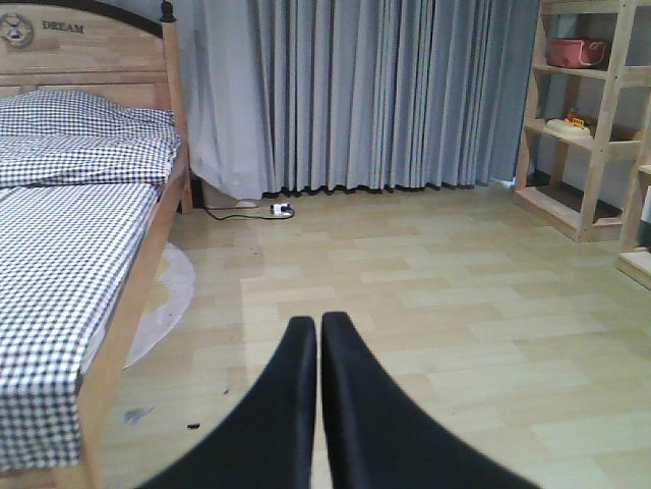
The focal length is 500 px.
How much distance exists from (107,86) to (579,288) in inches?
95.23

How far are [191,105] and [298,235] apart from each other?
0.96m

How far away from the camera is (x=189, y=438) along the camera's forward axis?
133.3 cm

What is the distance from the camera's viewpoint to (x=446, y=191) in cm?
329.5

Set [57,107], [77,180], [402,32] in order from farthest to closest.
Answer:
[402,32] > [57,107] > [77,180]

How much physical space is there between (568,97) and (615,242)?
919 millimetres

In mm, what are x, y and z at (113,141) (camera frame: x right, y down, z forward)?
(-844, -341, 2129)

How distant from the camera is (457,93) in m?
3.11

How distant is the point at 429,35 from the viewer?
296.1 centimetres

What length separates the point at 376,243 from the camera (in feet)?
8.24

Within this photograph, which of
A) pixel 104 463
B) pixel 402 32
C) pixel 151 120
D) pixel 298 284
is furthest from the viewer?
pixel 402 32

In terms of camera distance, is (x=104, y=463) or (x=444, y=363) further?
(x=444, y=363)

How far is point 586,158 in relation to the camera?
2.87m

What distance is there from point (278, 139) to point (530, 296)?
1.68m

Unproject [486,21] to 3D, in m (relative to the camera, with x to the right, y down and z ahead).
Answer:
(1.020, -1.180, 2.986)

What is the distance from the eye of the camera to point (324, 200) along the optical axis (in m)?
3.14

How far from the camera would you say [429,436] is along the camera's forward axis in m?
0.07

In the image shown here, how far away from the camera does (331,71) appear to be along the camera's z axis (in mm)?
2965

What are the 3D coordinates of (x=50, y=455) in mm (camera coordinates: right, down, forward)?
(-473, 420, 909)

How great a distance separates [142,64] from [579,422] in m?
2.42

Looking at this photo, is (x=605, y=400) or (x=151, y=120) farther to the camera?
(x=151, y=120)

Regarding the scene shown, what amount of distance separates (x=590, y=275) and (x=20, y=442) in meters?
2.17

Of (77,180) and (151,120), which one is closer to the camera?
(77,180)
